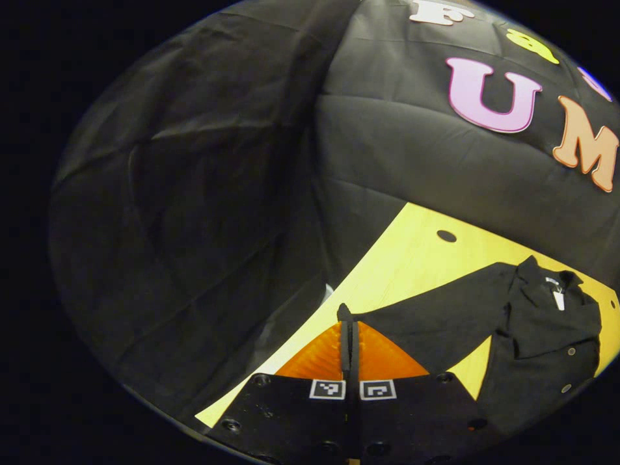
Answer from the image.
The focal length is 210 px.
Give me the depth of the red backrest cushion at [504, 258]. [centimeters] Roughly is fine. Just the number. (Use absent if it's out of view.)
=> absent
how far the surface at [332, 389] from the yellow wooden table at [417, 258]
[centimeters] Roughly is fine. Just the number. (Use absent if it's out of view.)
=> 32
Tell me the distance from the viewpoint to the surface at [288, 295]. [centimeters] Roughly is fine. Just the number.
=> 75
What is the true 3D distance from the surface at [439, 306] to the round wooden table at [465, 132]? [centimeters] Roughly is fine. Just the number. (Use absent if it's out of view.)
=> absent
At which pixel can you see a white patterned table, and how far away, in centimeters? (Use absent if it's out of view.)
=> absent
